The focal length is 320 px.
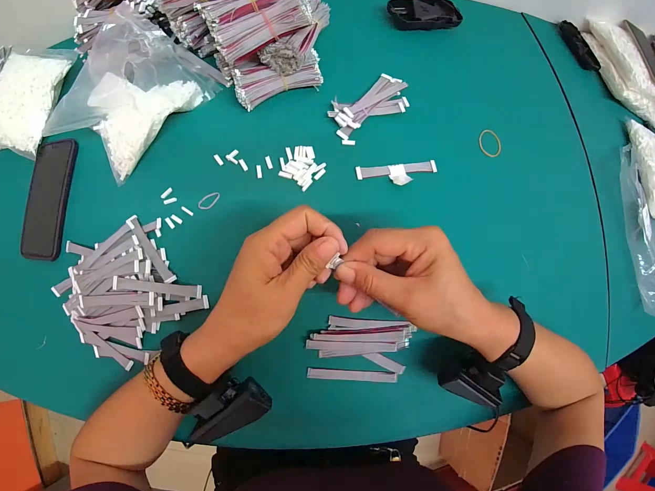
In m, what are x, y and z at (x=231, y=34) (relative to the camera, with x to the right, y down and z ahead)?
(-0.084, -0.200, 0.247)

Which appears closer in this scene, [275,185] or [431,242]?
[431,242]

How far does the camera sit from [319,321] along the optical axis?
297 mm

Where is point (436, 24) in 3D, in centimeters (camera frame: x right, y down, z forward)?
(16.7, -30.0, 35.4)

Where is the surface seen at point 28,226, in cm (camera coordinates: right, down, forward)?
(-37.8, -1.9, 27.9)

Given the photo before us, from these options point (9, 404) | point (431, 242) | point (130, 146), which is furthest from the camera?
point (9, 404)

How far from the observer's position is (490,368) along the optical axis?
0.24 meters

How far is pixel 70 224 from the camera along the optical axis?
294 mm

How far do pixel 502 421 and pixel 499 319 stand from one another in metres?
0.69

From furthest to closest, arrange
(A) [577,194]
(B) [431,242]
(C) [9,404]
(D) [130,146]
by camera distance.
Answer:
(C) [9,404] > (A) [577,194] > (D) [130,146] > (B) [431,242]

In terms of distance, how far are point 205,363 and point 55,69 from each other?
44.0cm

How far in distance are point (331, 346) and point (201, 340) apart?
12.6 centimetres

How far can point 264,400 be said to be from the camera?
224 millimetres

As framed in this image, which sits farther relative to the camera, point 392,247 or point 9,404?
point 9,404

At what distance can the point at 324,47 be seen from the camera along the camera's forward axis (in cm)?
34.7

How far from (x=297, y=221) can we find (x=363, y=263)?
0.06 meters

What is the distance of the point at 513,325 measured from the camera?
0.23 metres

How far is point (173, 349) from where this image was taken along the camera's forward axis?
0.22m

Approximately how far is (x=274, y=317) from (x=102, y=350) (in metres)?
0.22

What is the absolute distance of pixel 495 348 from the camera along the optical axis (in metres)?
0.23

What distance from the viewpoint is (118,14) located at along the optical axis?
21.4cm

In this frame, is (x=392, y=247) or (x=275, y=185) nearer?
(x=392, y=247)

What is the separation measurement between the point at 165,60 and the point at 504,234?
0.42 m
